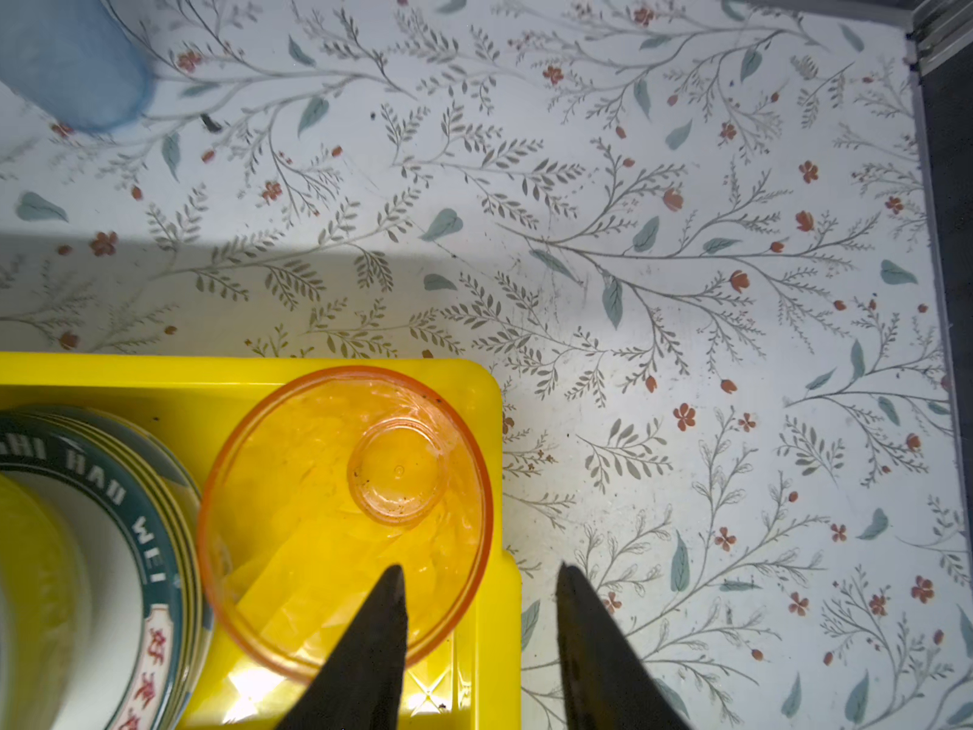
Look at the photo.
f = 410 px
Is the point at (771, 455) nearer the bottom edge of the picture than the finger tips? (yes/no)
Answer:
no
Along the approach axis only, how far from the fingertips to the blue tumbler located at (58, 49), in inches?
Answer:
8.0 in
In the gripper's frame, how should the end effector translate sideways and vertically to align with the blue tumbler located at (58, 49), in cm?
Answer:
22.4 cm left; 12.6 cm up
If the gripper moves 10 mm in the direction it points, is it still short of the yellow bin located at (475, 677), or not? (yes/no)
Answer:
yes
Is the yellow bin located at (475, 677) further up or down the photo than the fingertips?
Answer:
down
